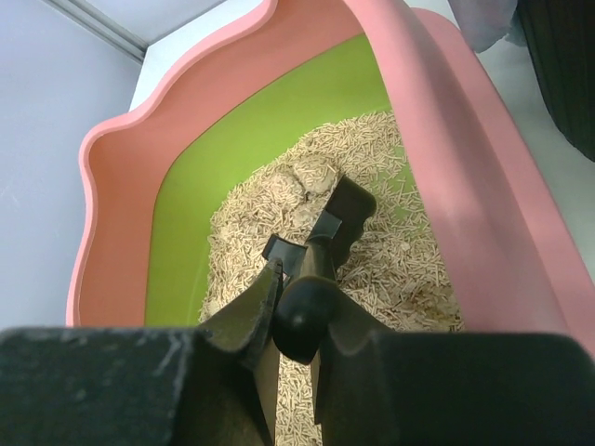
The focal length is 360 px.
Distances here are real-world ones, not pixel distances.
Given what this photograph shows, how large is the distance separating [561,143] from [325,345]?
227 millimetres

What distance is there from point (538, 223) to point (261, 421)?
128 millimetres

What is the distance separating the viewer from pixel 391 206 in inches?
10.32

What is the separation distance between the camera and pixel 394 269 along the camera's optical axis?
0.236 metres

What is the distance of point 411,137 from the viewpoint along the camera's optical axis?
11.3 centimetres

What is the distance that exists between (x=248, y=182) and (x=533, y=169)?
0.246m

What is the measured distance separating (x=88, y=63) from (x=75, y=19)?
0.070 m

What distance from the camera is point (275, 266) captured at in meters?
0.134

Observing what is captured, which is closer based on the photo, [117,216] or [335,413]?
[335,413]

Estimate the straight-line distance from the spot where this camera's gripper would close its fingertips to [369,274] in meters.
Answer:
0.107

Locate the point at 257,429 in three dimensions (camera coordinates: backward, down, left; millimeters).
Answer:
(-75, 43, 9)

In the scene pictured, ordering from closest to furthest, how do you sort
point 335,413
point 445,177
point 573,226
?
point 335,413, point 445,177, point 573,226

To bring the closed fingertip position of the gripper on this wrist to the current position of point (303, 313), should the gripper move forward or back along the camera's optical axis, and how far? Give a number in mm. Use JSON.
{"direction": "back", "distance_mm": 59}

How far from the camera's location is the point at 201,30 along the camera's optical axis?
0.545m

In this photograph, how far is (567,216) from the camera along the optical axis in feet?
0.669

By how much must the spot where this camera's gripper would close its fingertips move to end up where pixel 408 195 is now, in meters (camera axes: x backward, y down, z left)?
(-0.108, -0.039, -0.080)

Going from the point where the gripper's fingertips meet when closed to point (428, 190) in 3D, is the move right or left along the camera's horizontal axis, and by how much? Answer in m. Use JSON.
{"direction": "right", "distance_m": 0.040}

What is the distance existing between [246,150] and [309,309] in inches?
9.99

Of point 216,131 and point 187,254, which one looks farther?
point 187,254

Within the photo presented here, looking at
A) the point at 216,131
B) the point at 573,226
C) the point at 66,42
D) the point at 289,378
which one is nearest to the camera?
the point at 573,226

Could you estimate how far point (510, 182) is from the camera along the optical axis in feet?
0.490

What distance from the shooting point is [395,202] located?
26.2 centimetres

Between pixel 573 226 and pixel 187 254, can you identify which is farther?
pixel 187 254

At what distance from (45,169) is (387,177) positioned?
1.894 feet

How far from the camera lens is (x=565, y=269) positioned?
0.131 m

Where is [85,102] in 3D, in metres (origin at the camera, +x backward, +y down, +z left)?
(-0.632, -0.217, 0.377)

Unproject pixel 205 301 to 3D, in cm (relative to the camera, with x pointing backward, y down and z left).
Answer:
(-32.4, 6.8, 8.3)
